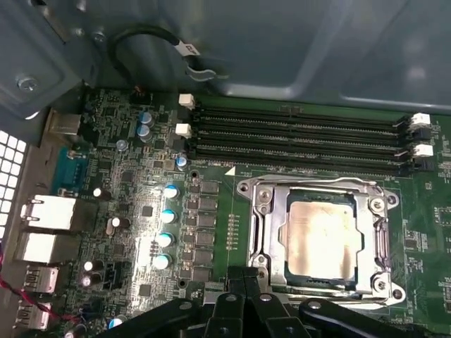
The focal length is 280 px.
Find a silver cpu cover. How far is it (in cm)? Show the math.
Pixel: (318, 239)
Edge pixels: (249, 242), (388, 242)
Size in pixels = 388 - 249 = 139 px
Physical size ≈ 8.3 cm
Depth = focal length · physical size / size in pixels = 280 · 8.3 / 139 = 16.7 cm
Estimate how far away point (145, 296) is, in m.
0.161
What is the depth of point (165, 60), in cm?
16.2
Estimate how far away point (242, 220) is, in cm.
17.2
